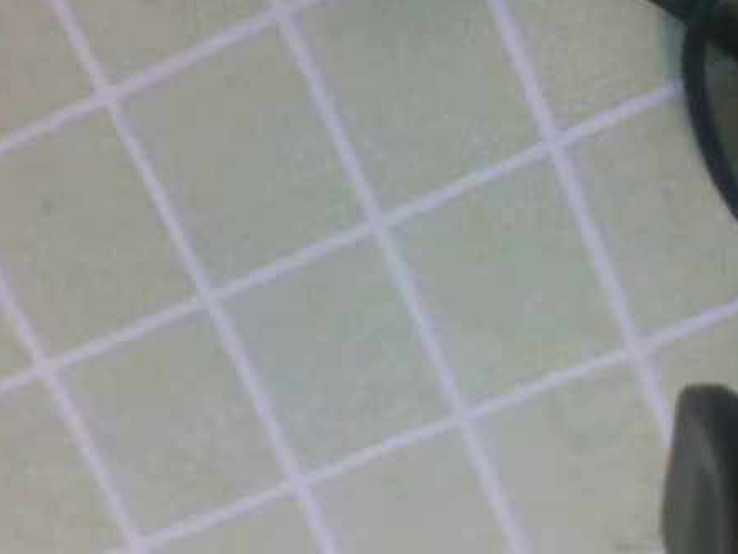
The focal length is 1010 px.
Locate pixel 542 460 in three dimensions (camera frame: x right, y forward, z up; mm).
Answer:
(41, 239, -43)

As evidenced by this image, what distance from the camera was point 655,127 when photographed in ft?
0.73

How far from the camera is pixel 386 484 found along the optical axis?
242 mm

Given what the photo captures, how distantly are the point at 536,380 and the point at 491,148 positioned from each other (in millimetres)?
55

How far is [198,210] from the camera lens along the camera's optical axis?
230 mm

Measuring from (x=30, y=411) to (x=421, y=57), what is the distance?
125 millimetres

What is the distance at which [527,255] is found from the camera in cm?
22.9

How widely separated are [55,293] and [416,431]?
9.1 centimetres

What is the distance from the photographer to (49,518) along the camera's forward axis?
0.818ft

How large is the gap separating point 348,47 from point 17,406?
0.12 m

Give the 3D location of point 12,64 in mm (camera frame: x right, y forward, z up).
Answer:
(-78, 225, 47)

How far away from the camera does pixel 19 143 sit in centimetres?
23.0

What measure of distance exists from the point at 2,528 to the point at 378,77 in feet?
0.47

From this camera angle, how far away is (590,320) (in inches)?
9.09

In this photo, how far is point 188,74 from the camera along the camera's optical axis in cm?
22.2

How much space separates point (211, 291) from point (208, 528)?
0.193ft

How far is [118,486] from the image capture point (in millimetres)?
247

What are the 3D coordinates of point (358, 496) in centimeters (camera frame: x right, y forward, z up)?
(-0.3, 24.3, -5.3)
